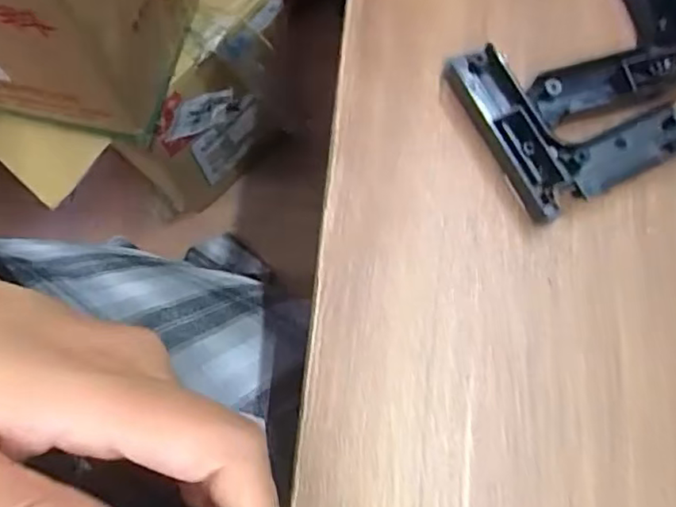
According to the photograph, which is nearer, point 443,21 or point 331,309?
point 331,309

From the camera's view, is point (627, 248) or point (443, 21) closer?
point (627, 248)

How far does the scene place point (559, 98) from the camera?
0.757 ft

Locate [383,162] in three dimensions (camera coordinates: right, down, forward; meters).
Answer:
(0.018, -0.035, 0.231)

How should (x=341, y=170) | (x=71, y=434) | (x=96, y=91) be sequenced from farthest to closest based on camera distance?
(x=96, y=91) → (x=341, y=170) → (x=71, y=434)

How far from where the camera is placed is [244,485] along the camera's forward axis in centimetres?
13.1

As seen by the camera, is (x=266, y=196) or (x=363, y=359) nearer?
(x=363, y=359)

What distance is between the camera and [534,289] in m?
0.218

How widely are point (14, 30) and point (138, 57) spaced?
113mm

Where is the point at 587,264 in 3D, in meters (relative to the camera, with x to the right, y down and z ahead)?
(0.091, 0.004, 0.220)

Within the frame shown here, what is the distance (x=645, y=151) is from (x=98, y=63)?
45.4 centimetres

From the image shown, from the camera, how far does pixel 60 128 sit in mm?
664

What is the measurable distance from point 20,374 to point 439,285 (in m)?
0.139

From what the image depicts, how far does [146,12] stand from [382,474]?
0.514 metres

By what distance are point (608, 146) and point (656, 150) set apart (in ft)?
0.053

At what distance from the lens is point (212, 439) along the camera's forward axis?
13.1 cm

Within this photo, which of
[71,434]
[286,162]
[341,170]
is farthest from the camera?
[286,162]

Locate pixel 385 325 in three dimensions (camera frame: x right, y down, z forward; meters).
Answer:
(0.017, 0.026, 0.214)

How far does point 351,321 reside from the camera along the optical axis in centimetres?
21.5

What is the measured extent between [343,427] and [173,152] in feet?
2.116

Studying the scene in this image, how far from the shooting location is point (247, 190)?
3.440 ft

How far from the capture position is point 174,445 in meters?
0.130

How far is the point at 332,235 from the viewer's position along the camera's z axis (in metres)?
0.224
